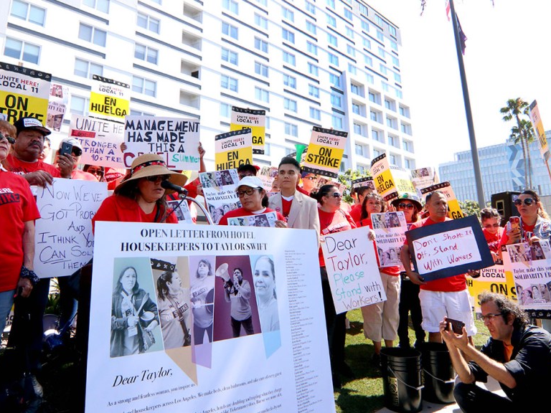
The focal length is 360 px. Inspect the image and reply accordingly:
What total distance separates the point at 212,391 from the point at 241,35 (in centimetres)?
3812

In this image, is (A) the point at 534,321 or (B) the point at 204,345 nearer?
(B) the point at 204,345

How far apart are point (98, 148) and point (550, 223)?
20.5 ft

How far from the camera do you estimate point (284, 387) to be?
6.59ft

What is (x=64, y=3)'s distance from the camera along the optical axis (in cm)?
2488

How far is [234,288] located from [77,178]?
3.42 meters

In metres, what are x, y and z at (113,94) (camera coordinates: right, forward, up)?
(-2.67, 6.06, 1.86)

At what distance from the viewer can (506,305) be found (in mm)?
2822

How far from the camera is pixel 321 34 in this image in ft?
148

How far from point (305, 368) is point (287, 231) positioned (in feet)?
2.83

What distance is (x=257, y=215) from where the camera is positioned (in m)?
3.36

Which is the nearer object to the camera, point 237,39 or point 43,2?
point 43,2

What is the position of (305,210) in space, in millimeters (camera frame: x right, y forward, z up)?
(365, 4275, -47)

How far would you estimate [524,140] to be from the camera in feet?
147

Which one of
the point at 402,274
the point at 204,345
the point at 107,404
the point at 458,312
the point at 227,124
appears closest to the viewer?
the point at 107,404

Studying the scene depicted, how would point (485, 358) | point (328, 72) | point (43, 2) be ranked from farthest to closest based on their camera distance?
point (328, 72), point (43, 2), point (485, 358)

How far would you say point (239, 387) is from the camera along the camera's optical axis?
1832 millimetres

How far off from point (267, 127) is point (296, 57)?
1121 centimetres

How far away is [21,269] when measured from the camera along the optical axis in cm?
279

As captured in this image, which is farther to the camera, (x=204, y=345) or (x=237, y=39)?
(x=237, y=39)

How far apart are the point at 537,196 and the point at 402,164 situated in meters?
51.7

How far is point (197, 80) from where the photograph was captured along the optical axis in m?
31.0

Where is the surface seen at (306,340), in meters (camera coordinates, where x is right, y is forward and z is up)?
(0.20, 2.22, -0.84)
